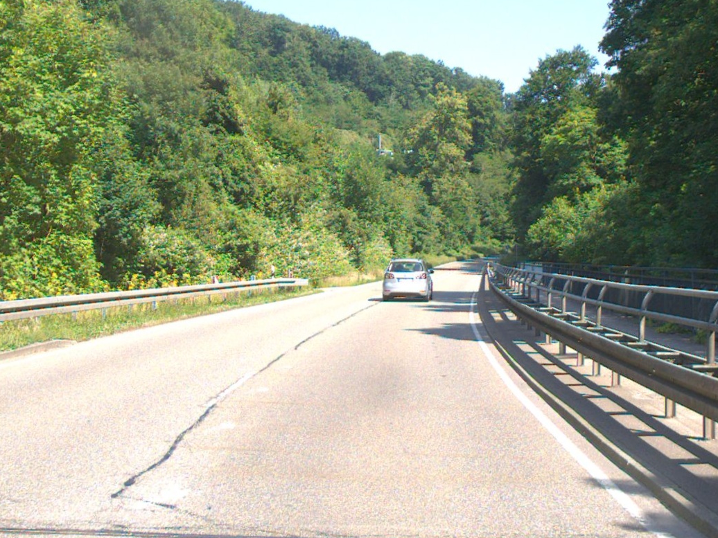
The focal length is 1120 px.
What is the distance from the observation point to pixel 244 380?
13919 mm

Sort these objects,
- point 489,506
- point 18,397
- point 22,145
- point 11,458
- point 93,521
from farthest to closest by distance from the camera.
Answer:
point 22,145 > point 18,397 > point 11,458 > point 489,506 > point 93,521

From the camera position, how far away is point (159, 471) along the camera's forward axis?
26.3 feet

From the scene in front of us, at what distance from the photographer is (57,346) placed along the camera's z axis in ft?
60.5

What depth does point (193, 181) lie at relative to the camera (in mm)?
57048

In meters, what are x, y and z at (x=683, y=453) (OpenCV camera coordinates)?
(2.50, 1.36, 8.67)

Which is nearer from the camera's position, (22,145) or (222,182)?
(22,145)

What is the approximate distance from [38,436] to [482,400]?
16.7 feet

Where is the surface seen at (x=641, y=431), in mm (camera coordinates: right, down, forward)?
(2457, 1351, 9752)

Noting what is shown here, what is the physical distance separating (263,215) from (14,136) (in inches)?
1595

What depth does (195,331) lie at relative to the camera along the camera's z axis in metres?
22.9

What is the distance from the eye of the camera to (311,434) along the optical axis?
9.90 m

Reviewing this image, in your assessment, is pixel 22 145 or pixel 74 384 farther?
pixel 22 145

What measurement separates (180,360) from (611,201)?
209 ft

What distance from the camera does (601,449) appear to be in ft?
31.2

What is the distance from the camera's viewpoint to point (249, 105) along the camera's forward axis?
253 ft

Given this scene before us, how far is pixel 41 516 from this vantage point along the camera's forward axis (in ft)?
22.0

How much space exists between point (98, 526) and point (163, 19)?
185ft

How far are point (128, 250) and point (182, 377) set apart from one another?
31339 mm

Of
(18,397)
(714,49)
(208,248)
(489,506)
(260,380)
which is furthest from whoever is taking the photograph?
(208,248)

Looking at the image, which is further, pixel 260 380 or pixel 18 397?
pixel 260 380

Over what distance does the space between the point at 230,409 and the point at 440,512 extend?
15.1ft

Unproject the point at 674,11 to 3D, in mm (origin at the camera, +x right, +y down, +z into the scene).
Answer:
(10446, -8144, 37063)
